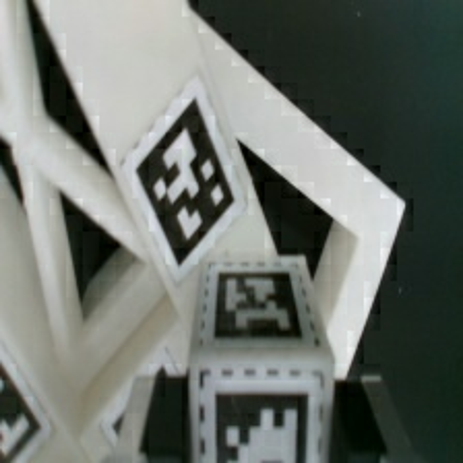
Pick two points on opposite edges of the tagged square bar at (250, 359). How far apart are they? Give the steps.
Actual size ≈ 2.9 cm
Edges: (191, 359), (331, 359)
Apparent size = 331 - 191 = 140 px
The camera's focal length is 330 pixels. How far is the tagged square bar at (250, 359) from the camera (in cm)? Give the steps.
Distance = focal length * actual size / apparent size = 330 * 2.9 / 140 = 6.8 cm
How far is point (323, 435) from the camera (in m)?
0.070
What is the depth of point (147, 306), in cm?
11.3
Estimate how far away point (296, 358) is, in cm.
6.8
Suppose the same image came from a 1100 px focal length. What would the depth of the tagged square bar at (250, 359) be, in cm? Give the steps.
Distance = focal length * actual size / apparent size = 1100 * 2.9 / 140 = 22.8 cm
